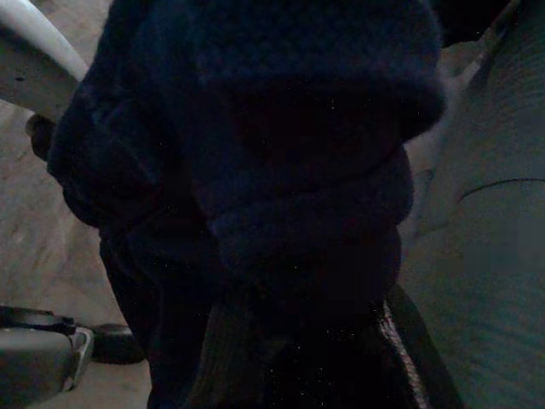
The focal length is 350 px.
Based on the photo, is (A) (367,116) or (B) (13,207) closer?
(A) (367,116)

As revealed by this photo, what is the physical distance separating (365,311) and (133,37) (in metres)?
0.066

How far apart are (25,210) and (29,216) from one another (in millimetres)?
13

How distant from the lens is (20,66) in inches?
11.19

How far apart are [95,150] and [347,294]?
0.072 meters

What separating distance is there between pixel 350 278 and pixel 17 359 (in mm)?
369

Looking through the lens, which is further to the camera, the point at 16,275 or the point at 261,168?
the point at 16,275

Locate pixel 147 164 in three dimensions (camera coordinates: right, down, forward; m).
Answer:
(-0.025, -0.007, 0.069)

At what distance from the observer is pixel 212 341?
0.199 ft

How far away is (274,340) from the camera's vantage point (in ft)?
0.200

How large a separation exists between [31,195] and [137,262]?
2.371 feet

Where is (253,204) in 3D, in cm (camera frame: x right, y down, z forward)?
(-0.3, 0.1, 5.6)

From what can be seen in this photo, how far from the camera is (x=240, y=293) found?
66 mm

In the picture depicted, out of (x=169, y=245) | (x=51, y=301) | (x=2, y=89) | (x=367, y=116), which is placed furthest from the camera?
(x=51, y=301)

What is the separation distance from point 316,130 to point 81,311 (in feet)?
2.292

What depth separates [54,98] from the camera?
0.327 m

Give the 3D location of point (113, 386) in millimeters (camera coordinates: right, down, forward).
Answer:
(-273, 321, 589)

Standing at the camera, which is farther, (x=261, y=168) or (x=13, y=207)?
(x=13, y=207)

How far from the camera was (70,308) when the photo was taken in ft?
2.030

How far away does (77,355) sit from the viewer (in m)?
0.390

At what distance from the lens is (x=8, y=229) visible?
655 mm

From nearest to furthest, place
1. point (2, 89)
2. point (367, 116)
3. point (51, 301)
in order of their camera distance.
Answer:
point (367, 116)
point (2, 89)
point (51, 301)

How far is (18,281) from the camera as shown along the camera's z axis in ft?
2.087
